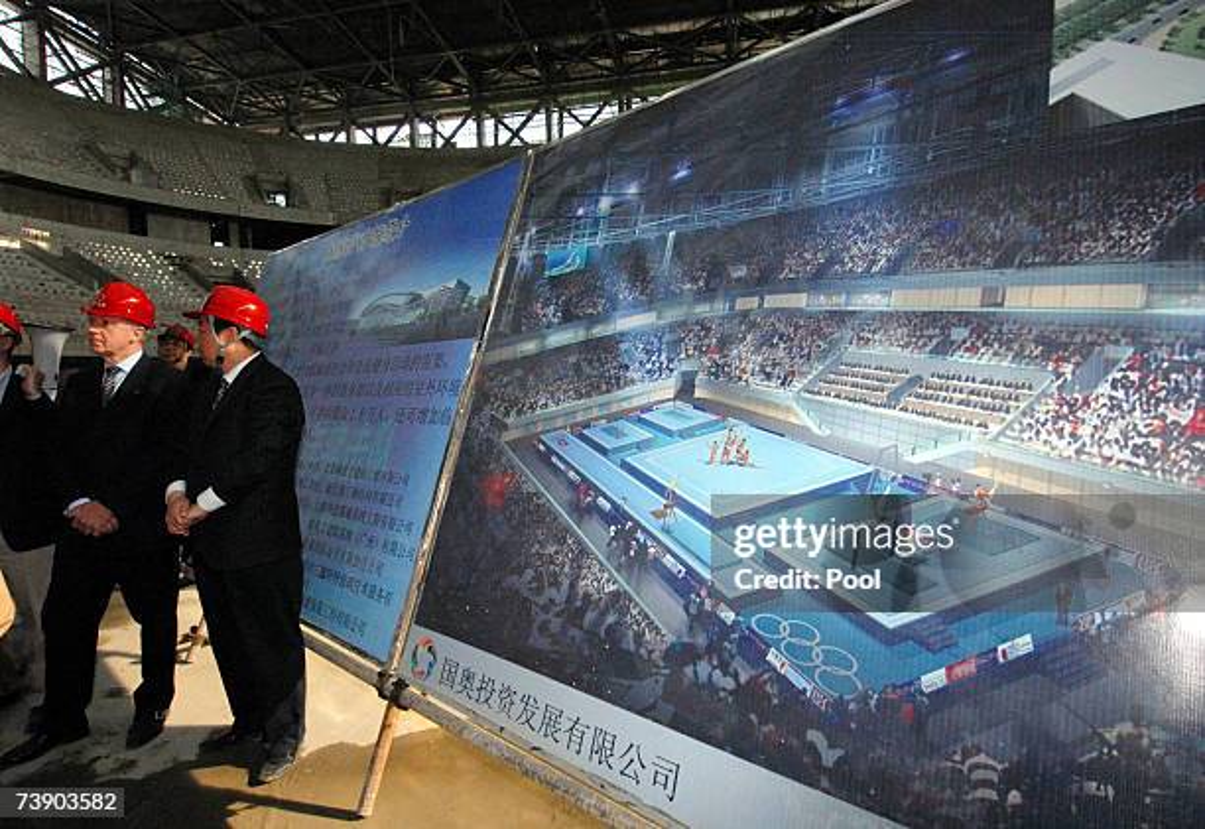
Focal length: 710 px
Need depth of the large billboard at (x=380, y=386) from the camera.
About 2.74 metres.
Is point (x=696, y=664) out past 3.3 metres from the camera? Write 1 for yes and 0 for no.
0
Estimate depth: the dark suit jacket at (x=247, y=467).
Maybe 2.48 metres.
